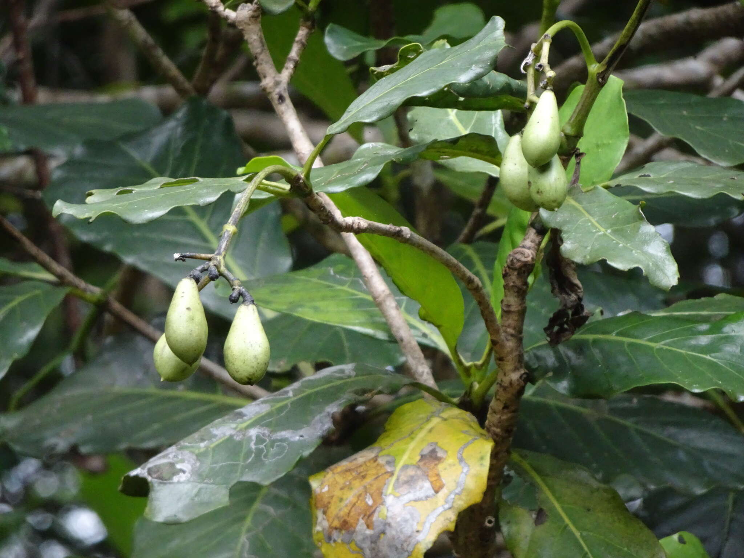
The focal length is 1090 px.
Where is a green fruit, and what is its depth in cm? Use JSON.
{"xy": [186, 323], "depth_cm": 41.8}
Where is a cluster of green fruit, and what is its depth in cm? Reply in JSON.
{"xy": [536, 161], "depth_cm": 43.8}
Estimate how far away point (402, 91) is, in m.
0.46
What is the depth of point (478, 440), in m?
0.52
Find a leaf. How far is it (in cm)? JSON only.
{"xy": [251, 443], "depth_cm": 53.6}
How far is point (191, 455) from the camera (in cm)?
52.8
